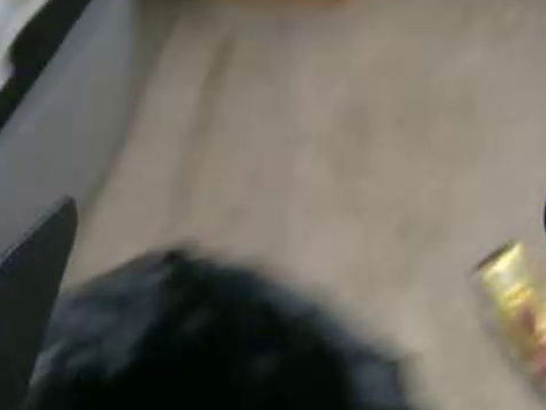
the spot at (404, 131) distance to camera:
41.6 in
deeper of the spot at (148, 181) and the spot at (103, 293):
the spot at (148, 181)
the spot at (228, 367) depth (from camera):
14.8 in
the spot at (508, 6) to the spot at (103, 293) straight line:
55.8 in
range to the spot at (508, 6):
58.8 in
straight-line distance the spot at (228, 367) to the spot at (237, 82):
33.7 in
